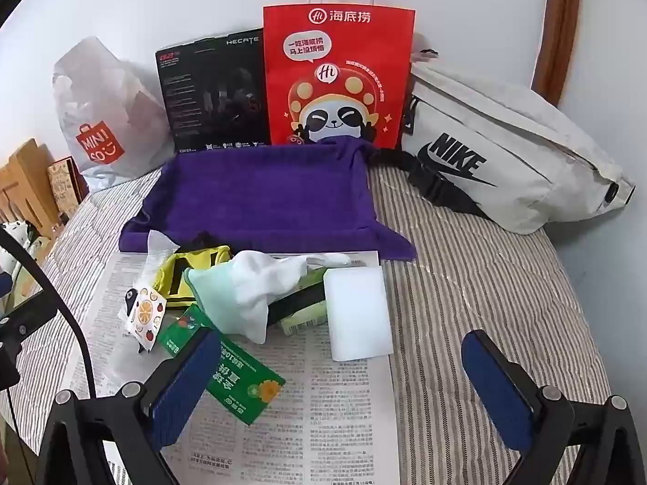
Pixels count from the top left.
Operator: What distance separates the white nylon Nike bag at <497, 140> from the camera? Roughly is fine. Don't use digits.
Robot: thirty-three centimetres
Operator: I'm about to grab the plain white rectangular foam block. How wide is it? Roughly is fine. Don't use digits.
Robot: five centimetres
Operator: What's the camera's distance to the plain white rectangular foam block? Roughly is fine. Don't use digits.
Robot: twenty-three centimetres
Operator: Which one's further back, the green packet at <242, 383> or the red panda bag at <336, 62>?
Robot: the red panda bag
